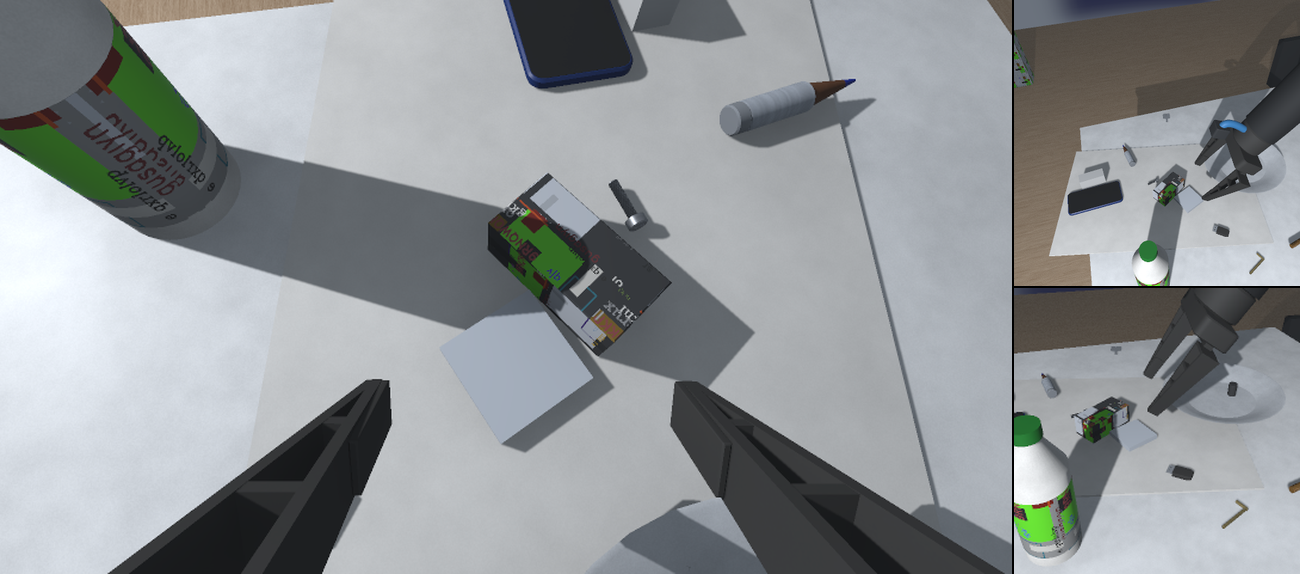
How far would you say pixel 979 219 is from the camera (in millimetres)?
284

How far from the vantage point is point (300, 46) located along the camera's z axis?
30.5 cm

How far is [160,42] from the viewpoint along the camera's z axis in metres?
0.302

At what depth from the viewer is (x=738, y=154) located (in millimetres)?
289

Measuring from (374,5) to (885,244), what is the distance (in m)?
0.347

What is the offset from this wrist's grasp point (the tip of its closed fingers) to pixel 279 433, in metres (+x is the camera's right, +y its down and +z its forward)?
(-0.116, 0.031, 0.069)

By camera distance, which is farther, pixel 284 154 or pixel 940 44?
pixel 940 44

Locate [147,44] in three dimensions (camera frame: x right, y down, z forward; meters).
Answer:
(-0.226, -0.152, 0.301)

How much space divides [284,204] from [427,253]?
0.286 ft

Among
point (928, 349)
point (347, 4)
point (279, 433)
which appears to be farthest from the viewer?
point (347, 4)

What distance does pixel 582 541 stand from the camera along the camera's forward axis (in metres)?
0.217

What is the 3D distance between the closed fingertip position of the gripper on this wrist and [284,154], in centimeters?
21.7

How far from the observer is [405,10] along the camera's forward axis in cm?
31.5

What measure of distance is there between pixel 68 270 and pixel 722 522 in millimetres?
342

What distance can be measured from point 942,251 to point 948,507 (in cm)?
14.0

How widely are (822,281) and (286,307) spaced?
11.35 inches

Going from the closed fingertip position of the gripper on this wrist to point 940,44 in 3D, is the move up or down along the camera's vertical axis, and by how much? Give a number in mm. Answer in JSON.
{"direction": "up", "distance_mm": 204}

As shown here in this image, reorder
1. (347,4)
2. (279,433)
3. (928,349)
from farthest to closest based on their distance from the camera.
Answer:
(347,4)
(928,349)
(279,433)

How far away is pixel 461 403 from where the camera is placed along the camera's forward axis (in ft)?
0.770

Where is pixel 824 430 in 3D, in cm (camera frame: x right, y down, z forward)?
(15.8, 7.1, 23.8)

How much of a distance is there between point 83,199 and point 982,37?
583 mm

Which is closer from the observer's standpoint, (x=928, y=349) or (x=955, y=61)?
(x=928, y=349)

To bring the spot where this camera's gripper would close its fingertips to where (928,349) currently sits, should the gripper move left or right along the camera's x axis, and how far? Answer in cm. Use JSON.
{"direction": "right", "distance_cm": 21.9}

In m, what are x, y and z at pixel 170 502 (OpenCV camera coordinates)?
(-0.152, 0.098, 0.218)

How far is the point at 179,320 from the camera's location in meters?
0.245

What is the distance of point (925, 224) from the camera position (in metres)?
0.281
